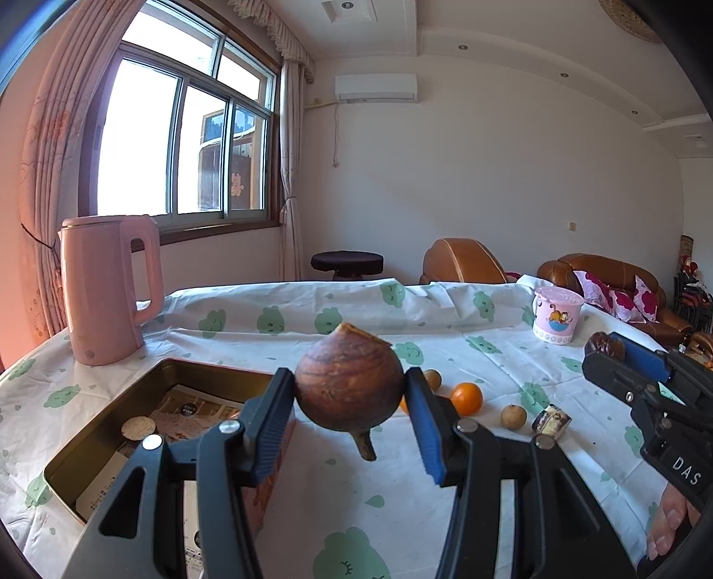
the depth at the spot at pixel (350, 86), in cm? Estimated at 198.4 cm.
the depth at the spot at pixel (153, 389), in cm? Estimated at 21.7 cm.
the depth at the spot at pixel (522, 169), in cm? Estimated at 199.9 cm.
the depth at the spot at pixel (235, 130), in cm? Estimated at 162.0 cm.
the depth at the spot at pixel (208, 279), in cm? Estimated at 149.5 cm.
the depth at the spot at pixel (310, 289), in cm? Estimated at 45.7 cm.
